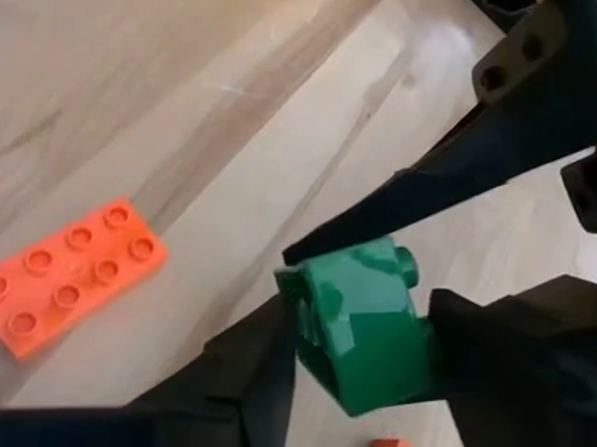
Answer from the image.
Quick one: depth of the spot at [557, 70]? about 3.5 inches
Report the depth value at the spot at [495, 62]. about 4.7 inches
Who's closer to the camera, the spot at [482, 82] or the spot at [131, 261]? the spot at [482, 82]
